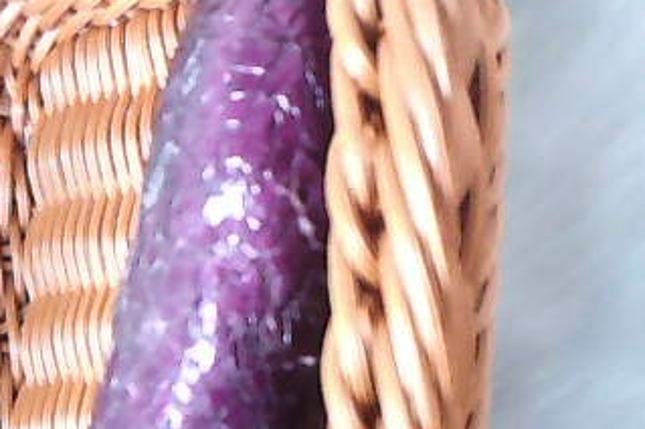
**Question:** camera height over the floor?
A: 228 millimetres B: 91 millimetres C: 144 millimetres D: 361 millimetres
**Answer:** A

